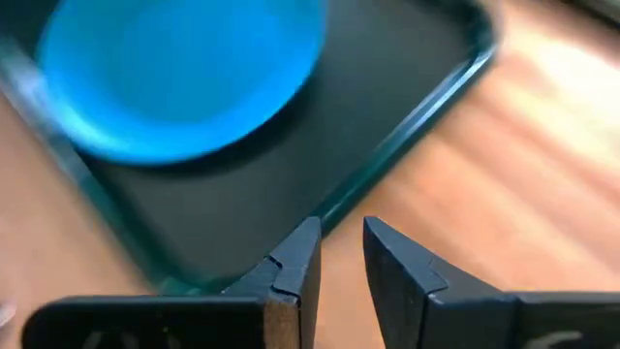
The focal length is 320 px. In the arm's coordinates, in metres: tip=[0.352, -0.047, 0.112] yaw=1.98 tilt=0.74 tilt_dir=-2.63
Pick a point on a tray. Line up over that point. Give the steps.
Tray: at (199, 214)
Where the gripper would land: (345, 264)
Error right in the picture ≈ -0.109 m
Error up in the picture ≈ 0.037 m
Picture right, in the arm's axes = (cos(yaw), sin(yaw)) = (cos(1.98), sin(1.98)) = (-0.398, 0.917)
Picture up, in the arm's axes = (-sin(yaw), cos(yaw)) = (-0.917, -0.398)
Move = error right * picture right + error up * picture up = -0.109 * (-0.398, 0.917) + 0.037 * (-0.917, -0.398) = (0.009, -0.115) m
Goal = tip + move = (0.352, -0.047) + (0.009, -0.115) = (0.361, -0.162) m
Length of the move = sqrt(0.009^2 + (-0.115)^2) = 0.115 m
Already lined up (within 0.02 m)? 0.115 >= 0.02, so no
